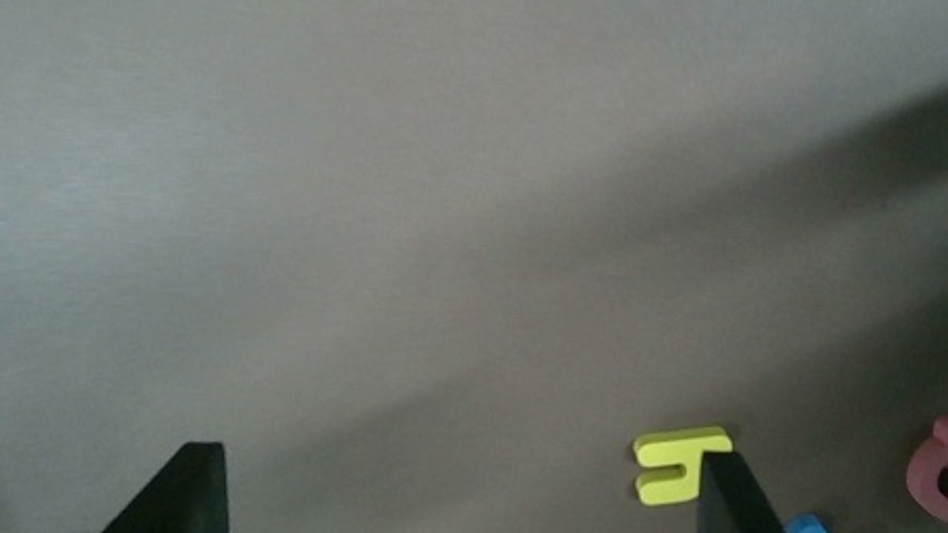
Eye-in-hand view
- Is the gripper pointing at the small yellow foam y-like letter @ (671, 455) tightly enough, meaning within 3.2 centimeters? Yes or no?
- no
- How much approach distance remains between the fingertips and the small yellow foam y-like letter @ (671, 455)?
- 11.5 centimeters in the pointing direction.
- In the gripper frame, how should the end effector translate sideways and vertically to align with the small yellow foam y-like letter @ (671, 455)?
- Move the gripper 6.5 centimeters to the right and 4.3 centimeters down.
